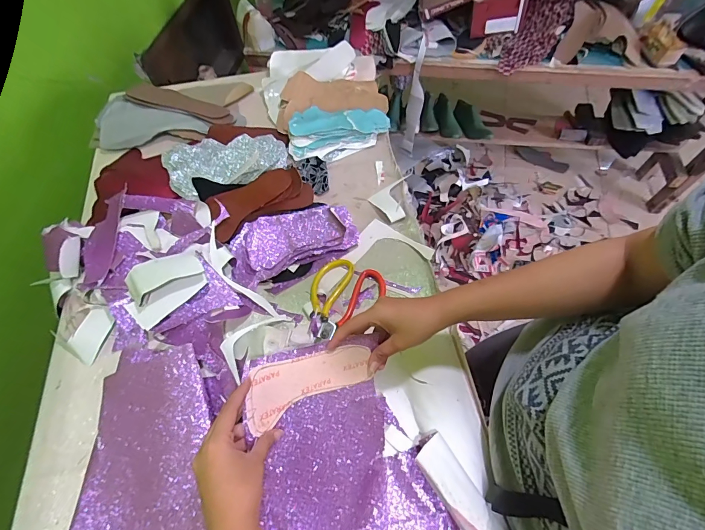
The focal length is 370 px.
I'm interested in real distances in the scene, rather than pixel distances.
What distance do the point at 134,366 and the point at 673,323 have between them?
1.968ft

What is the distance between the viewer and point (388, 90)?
160.4cm

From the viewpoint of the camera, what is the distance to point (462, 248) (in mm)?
1482

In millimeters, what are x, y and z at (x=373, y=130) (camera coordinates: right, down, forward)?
(41, -268, 730)

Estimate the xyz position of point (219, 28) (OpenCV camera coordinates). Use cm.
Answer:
(-60.9, -108.2, 167.3)

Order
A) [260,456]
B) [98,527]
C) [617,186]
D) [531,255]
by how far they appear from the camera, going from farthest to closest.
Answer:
[617,186] > [531,255] > [98,527] > [260,456]

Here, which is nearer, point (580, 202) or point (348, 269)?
point (348, 269)

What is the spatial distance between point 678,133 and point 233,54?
1.867 meters

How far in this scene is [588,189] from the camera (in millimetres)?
1620

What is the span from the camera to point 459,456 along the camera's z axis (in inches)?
17.51

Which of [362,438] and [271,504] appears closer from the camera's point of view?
[271,504]

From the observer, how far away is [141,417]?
481mm

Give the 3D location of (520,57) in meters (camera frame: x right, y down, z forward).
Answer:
(0.484, -0.600, 1.061)

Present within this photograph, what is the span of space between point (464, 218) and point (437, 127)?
0.387 m

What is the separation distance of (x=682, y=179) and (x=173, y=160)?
1.709m

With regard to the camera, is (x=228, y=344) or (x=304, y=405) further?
(x=228, y=344)

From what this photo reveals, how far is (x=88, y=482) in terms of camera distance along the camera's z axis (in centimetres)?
46.3

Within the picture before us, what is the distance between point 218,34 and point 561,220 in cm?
173.1

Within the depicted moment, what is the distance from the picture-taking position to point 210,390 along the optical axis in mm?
510

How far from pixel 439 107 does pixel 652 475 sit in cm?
148.5

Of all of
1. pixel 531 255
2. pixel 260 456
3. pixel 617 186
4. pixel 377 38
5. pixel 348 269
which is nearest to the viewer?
pixel 260 456

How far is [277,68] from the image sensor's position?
2.650 feet

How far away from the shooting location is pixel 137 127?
77.7 cm
